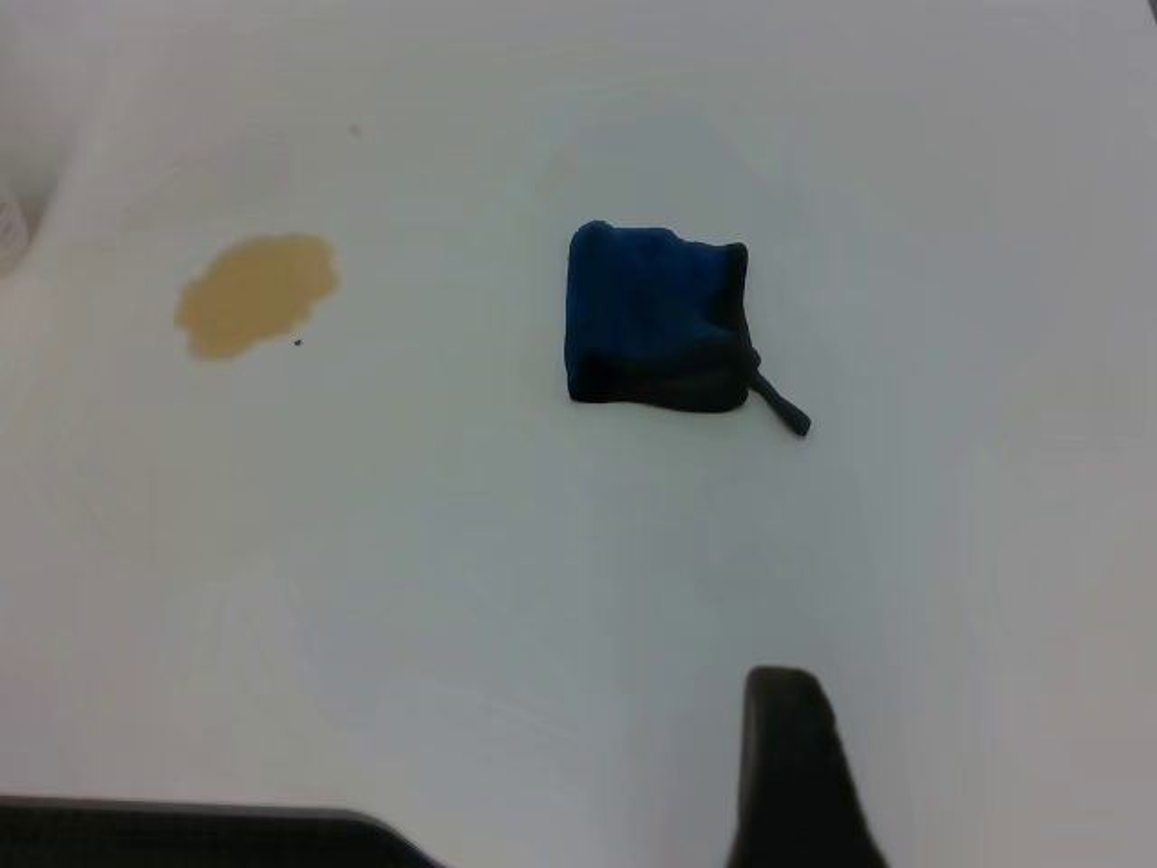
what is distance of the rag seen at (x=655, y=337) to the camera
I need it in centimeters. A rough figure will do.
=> The depth is 57 cm.
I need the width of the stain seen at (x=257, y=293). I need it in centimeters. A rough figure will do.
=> Close to 9 cm.
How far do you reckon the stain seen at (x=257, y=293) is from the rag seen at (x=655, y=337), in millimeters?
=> About 225 mm.
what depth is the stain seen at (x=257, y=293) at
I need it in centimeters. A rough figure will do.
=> Maybe 62 cm.
